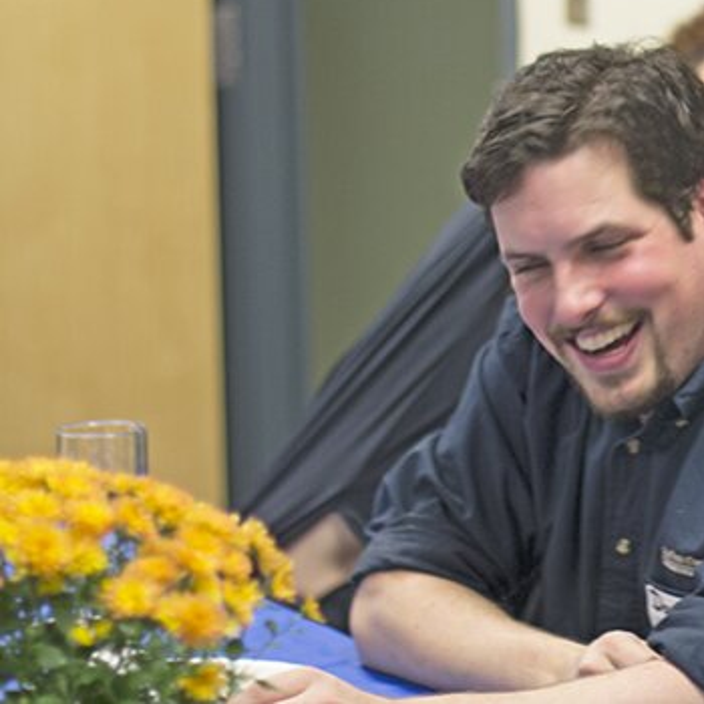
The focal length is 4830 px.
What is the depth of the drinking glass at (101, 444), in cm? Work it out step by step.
Opposite edges: (55, 446), (148, 446)
Physical size ≈ 7.4 cm
Size in pixels = 148 - 55 = 93 px
Distance = focal length × physical size / size in pixels = 4830 × 7.4 / 93 = 384.3 cm
